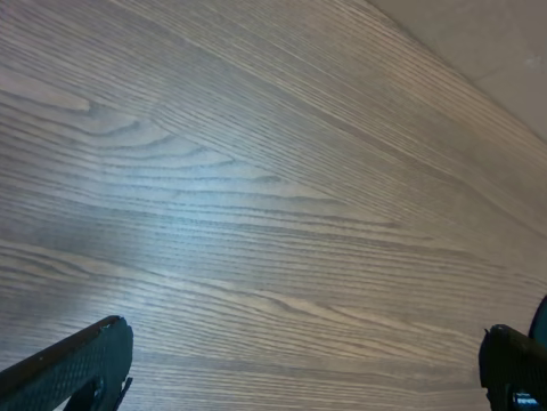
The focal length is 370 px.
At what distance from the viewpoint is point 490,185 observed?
0.574 metres

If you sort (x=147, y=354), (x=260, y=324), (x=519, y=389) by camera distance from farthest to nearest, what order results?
1. (x=260, y=324)
2. (x=147, y=354)
3. (x=519, y=389)

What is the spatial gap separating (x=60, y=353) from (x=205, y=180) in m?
0.294

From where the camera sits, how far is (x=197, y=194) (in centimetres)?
36.0

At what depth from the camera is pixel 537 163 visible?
2.109ft

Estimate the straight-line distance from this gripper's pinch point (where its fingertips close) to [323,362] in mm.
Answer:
362

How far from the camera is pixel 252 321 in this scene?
0.383 metres

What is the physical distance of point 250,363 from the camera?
0.381 m

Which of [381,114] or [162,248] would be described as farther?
[381,114]

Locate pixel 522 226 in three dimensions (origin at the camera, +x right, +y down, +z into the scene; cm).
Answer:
(44.5, 3.8, 61.8)

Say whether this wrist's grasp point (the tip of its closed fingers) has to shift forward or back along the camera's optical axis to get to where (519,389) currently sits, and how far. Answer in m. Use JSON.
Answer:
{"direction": "back", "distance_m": 0.019}

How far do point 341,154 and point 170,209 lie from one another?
0.206 metres

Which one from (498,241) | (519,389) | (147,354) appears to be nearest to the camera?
(519,389)

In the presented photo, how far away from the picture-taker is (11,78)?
0.977 ft

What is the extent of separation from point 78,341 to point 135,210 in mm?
268

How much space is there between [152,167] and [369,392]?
370 millimetres

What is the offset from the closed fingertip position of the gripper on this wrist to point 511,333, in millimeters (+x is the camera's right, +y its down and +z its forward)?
(46, -5, -16)

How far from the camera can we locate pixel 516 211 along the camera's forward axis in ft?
1.998

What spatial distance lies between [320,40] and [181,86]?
176 millimetres

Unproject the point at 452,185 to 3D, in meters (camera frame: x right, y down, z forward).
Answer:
(0.269, -0.030, 0.530)

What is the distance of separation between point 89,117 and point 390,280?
14.95 inches

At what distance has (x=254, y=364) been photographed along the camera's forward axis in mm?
384

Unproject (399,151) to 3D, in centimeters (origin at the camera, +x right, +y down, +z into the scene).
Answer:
(16.9, -7.2, 48.1)

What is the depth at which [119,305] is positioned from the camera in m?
0.329

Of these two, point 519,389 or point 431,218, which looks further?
point 431,218

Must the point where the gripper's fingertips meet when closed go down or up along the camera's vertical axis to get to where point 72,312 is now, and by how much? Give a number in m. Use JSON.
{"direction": "down", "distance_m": 0.052}
